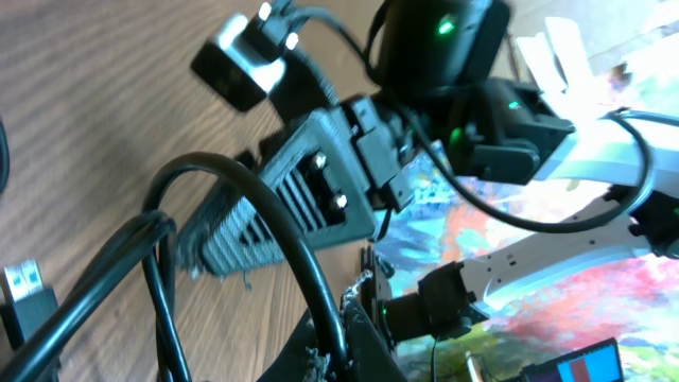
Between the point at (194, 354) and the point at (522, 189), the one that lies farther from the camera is the point at (522, 189).
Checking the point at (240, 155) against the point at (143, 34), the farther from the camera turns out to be the point at (143, 34).
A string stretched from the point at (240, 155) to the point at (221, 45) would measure 0.066m.
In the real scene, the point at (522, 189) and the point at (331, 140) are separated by 1.056m, point to point.
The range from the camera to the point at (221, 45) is 0.170m.
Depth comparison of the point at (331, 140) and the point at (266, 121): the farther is the point at (266, 121).
